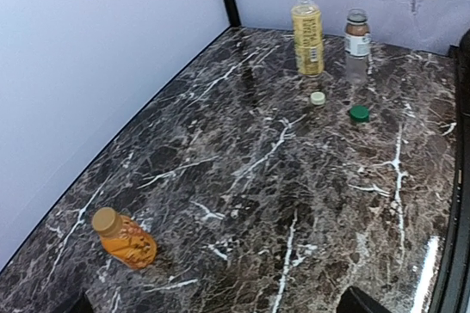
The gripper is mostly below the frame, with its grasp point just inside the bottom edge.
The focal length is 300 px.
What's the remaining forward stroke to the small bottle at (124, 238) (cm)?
~24.4 centimetres.

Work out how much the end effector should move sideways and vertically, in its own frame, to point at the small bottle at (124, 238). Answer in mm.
Left: 123 millimetres, then down: 179 millimetres.

